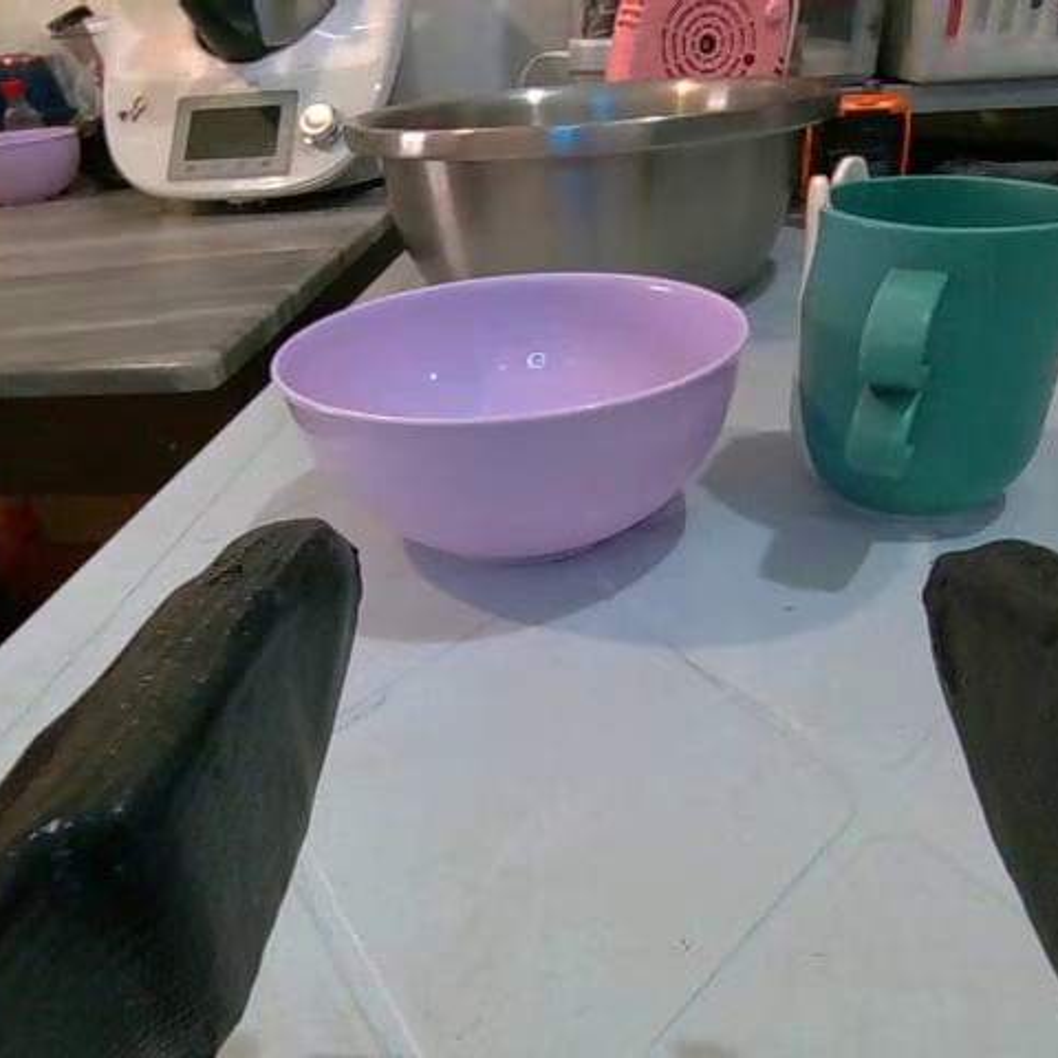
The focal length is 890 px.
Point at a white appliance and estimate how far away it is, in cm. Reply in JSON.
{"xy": [203, 122], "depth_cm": 82.3}
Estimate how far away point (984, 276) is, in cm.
23.2
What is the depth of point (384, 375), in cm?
31.1
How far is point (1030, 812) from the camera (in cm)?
8.0
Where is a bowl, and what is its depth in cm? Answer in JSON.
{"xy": [536, 450], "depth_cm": 21.8}
